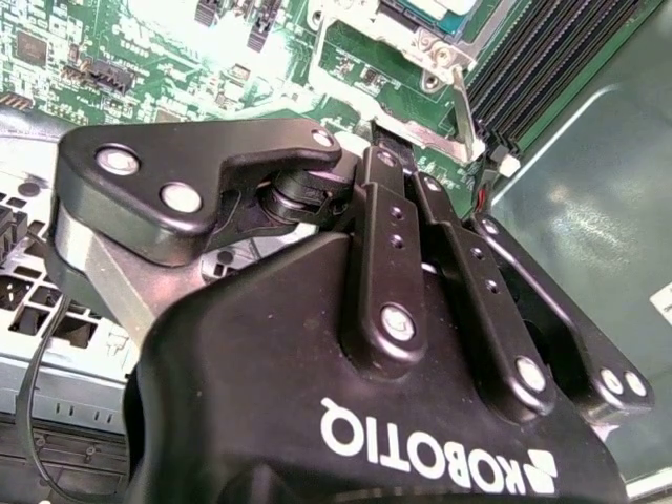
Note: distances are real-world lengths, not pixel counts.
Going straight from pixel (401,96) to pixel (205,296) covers 0.158 meters.
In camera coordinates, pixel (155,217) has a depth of 0.064 meters.
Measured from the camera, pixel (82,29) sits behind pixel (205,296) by 0.109 meters.
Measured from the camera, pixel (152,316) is 0.062 meters away.
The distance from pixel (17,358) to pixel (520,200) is 0.245 meters.
